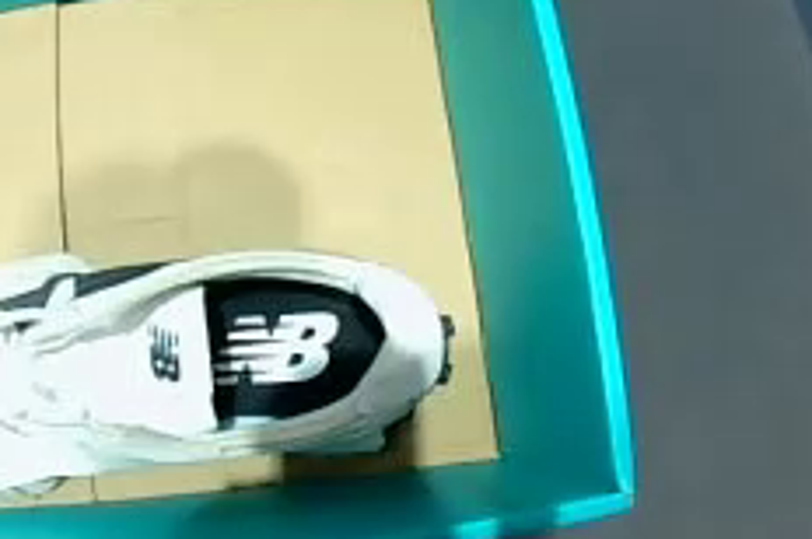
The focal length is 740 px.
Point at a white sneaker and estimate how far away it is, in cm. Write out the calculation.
Pixel: (8, 379)
Endpoints: (125, 272), (149, 463)
Apparent size = √((149 − 125)² + (463 − 272)²) = 193 px
Actual size ≈ 7.3 cm
Distance = focal length × actual size ÷ apparent size = 740 × 7.3 ÷ 193 = 28.0 cm
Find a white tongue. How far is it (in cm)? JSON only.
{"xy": [148, 372], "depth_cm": 26.2}
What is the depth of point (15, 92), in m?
0.354
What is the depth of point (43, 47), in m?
0.358
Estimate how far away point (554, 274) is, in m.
0.282
